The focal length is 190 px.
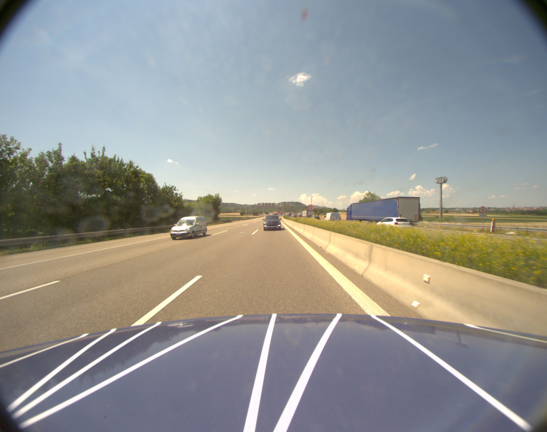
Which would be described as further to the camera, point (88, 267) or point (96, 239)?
point (96, 239)

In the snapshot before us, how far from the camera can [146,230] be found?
20.5 m

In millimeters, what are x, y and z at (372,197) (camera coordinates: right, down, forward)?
(25533, -5215, 49897)

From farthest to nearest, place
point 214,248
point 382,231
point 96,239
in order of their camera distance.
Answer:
point 96,239
point 214,248
point 382,231

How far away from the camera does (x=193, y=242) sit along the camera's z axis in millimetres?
13027

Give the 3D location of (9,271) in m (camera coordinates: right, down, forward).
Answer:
(-3.31, 0.67, 2.40)

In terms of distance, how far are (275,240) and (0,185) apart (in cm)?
1125

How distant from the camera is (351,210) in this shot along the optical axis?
119 feet

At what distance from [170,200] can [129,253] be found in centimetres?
2554

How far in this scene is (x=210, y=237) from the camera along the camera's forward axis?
53.0ft

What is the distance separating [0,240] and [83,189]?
777 inches

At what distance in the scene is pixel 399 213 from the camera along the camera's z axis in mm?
22244

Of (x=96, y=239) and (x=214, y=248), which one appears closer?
(x=214, y=248)

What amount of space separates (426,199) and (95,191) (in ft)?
109

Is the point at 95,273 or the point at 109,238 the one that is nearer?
the point at 95,273

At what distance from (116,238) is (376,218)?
99.0 ft

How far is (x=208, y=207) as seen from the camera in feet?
166

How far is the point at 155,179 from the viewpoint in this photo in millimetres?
27852

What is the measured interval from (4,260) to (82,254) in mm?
10170

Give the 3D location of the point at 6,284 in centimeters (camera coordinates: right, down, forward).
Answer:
(-331, 82, 237)

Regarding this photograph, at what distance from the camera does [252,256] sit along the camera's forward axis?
8.06 meters

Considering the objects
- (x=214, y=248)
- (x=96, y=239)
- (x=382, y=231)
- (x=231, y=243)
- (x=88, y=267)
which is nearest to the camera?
(x=382, y=231)

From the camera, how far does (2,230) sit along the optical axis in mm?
2331
